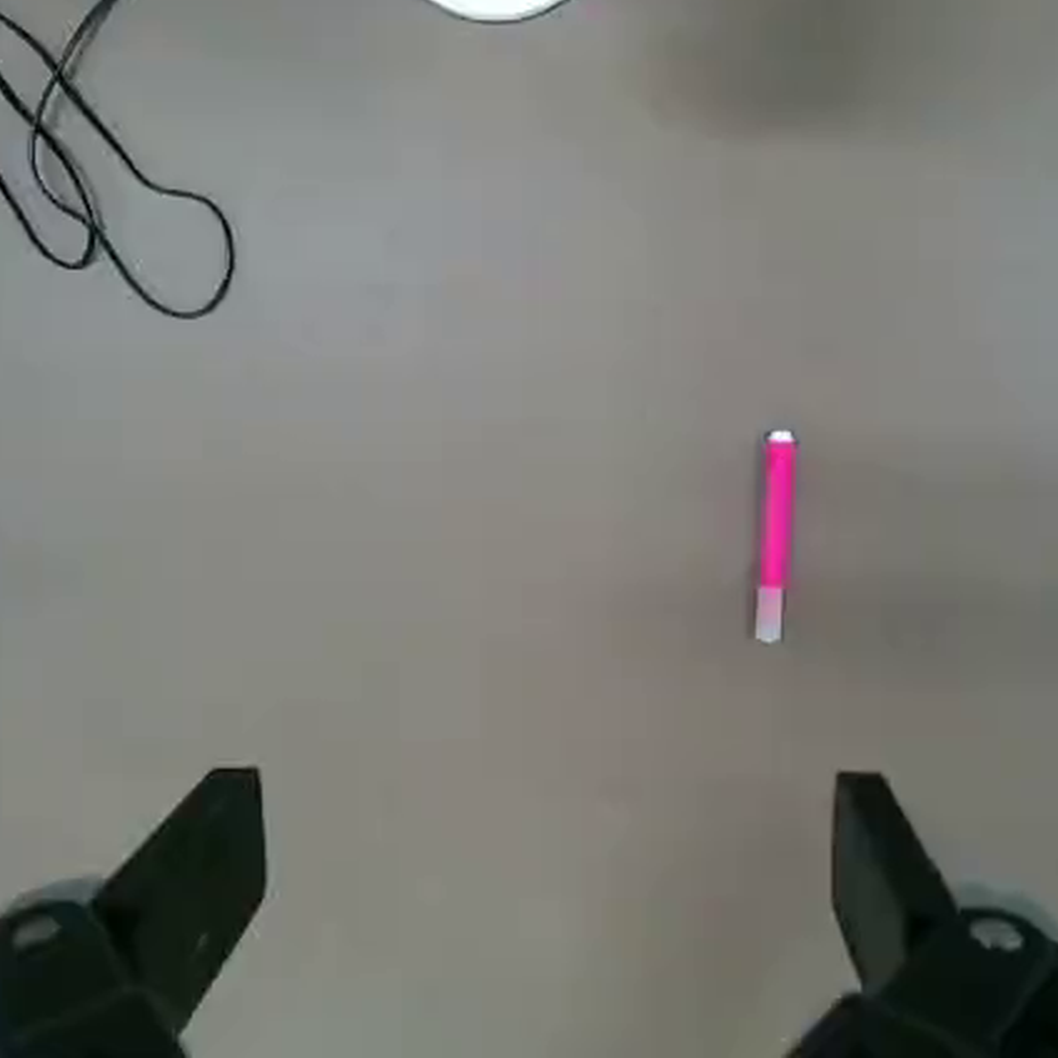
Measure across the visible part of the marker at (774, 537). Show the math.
True size ~ 13.3 cm
Edge pixels: (770, 642), (780, 430)
Apparent size = sqrt((780 - 770)**2 + (642 - 430)**2) = 212 px
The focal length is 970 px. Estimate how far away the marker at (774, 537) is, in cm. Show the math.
Distance = focal length * true size / apparent size = 970 * 13.3 / 212 = 60.9 cm
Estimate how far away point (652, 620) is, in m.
0.618
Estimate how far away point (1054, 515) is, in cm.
60.1
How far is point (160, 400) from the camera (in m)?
0.611
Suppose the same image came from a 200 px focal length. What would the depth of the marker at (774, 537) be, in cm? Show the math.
Distance = focal length * true size / apparent size = 200 * 13.3 / 212 = 12.5 cm
